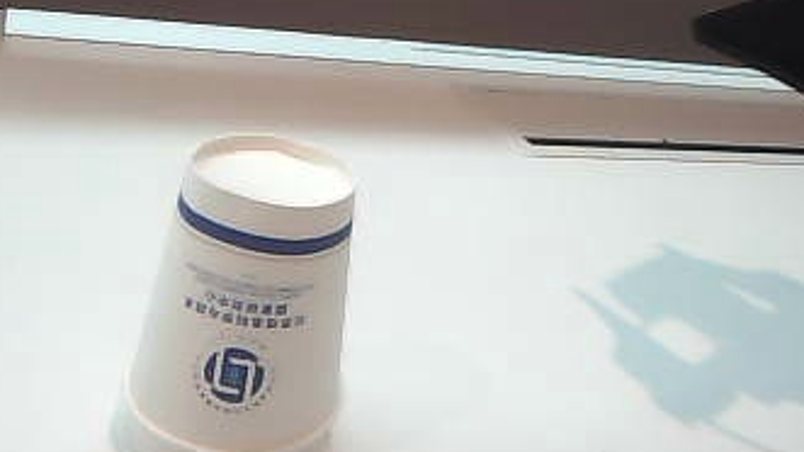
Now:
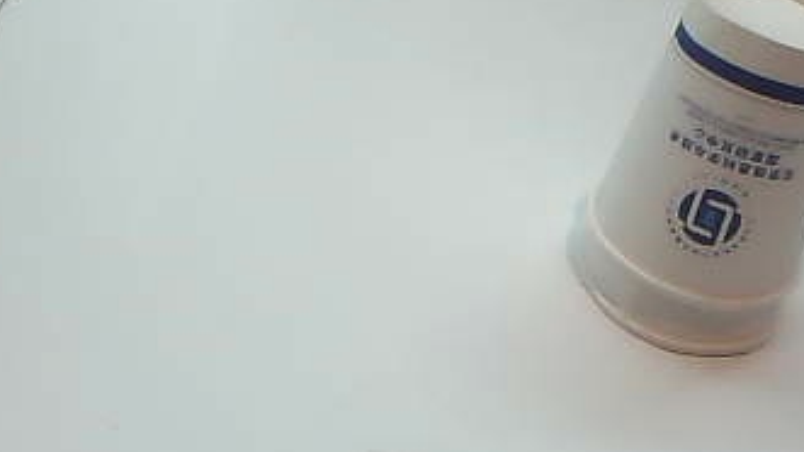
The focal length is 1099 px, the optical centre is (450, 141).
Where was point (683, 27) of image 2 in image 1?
[183, 198]
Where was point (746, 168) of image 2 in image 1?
[259, 322]
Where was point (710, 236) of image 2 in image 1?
[237, 393]
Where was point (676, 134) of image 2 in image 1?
[190, 301]
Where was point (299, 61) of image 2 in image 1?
out of view
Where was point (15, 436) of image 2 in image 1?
out of view
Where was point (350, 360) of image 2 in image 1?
out of view
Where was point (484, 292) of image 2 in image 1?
out of view
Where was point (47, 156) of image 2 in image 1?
out of view
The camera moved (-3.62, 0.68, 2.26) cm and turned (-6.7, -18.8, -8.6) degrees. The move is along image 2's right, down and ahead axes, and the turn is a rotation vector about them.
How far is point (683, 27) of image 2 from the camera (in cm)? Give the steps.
Match in image 1: (183, 198)
Lens distortion: small
With the camera's turn undone = (183, 198) rotated by (6.7, 18.8, 8.6) degrees = (552, 56)
Parallax in x = 552 - 683 = -131 px
Pixels from centre = 552 - 450 = 102 px
Depth = (focal length × move right - pixels from centre × move ahead) / parallax = (1099 × (-3.62) - 102 × 2.26) / (-131) = (-3978.38 - 230.52) / (-131) = -4208.9 / (-131) = 32.1 cm
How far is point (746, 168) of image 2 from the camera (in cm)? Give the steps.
Match in image 1: (259, 322)
Lens distortion: small
With the camera's turn undone = (259, 322) rotated by (6.7, 18.8, 8.6) degrees = (607, 188)
Parallax in x = 607 - 746 = -139 px
Pixels from centre = 607 - 450 = 157 px
Depth = (focal length × move right - pixels from centre × move ahead) / parallax = (1099 × (-3.62) - 157 × 2.26) / (-139) = (-3978.38 - 354.82) / (-139) = -4333.2 / (-139) = 31.2 cm
